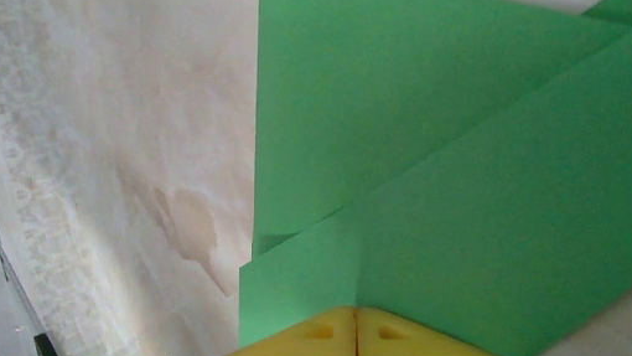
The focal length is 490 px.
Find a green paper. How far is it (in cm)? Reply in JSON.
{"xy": [519, 230], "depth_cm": 6.2}
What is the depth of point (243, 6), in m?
0.098
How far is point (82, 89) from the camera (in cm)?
19.3
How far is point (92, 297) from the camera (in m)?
0.276
